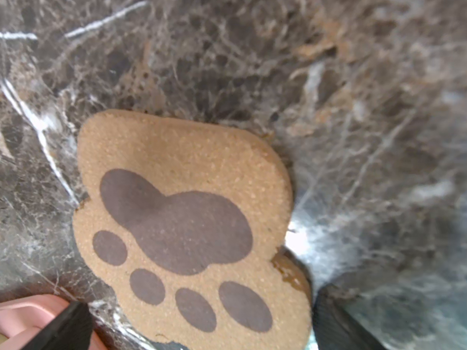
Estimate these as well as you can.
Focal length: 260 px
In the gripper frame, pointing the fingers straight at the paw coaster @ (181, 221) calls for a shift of 0.3 in to the left and 1.0 in up.
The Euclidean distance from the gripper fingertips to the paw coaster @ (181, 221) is 1.3 in.
